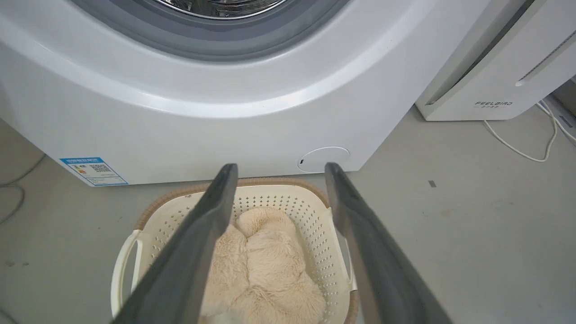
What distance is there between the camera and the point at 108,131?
0.326 meters

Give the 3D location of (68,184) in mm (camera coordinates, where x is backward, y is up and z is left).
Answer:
(-486, -66, 497)

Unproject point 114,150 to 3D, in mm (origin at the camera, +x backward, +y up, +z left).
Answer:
(-364, 10, 287)

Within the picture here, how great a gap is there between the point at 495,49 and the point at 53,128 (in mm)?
879

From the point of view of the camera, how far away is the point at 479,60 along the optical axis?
548 mm

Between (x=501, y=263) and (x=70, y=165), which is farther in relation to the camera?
(x=501, y=263)

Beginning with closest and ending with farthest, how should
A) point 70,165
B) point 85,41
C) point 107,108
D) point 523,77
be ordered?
point 85,41 < point 107,108 < point 70,165 < point 523,77

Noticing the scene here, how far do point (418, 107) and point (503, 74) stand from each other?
0.234 m

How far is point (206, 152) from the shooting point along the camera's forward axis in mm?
404

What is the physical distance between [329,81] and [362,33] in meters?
0.071

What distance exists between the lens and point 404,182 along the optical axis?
0.592 metres

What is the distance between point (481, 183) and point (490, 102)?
25.7 cm

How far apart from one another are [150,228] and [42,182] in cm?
39.2

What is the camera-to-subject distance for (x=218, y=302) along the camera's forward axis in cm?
30.9

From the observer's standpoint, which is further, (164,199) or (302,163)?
(302,163)

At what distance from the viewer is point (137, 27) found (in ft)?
0.755

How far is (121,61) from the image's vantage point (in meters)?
0.261

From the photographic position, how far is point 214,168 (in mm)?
457

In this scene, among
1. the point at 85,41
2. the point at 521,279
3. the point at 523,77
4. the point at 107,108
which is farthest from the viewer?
the point at 523,77

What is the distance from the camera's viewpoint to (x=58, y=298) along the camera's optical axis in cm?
37.0

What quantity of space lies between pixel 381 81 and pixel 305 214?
0.849ft

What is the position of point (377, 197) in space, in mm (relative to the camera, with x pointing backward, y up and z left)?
(-554, -104, -230)

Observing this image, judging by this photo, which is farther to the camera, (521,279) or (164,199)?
(521,279)
